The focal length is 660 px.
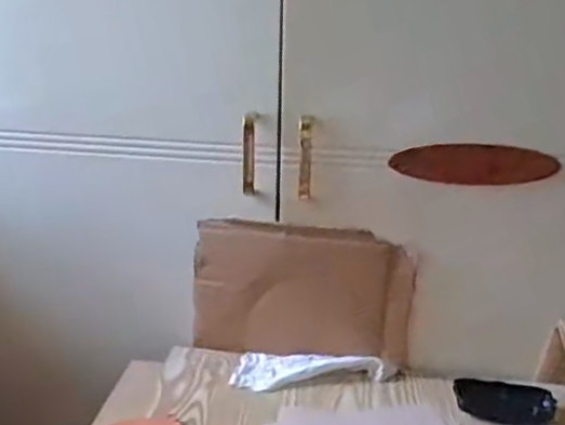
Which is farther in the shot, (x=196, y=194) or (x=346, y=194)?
(x=196, y=194)

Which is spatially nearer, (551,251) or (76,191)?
(551,251)

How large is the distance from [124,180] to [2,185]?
0.564 feet

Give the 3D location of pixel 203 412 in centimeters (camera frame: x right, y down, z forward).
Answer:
(-9.0, 22.7, 75.1)

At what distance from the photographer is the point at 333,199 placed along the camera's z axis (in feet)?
2.645

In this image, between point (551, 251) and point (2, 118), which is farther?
point (2, 118)

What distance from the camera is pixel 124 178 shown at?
0.963 m

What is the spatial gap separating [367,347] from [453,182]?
240 millimetres

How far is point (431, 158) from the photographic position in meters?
0.793

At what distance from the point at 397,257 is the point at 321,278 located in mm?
99

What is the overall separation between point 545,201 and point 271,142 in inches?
13.73

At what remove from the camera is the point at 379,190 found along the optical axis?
81.4cm

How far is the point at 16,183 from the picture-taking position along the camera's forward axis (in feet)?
3.104

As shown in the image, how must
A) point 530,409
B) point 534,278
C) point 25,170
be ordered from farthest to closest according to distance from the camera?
point 25,170
point 534,278
point 530,409

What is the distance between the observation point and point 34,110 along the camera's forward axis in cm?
92.8

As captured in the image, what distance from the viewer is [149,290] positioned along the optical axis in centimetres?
100.0

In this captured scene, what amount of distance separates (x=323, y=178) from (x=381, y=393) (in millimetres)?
270

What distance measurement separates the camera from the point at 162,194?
0.964m

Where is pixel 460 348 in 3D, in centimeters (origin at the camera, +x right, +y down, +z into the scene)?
(23.2, 17.7, 86.0)

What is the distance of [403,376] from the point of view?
83.5cm

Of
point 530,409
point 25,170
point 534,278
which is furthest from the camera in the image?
point 25,170

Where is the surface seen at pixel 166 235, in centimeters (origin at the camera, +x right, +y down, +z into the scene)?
(-17.3, 3.4, 98.4)

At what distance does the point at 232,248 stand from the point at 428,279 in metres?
0.254
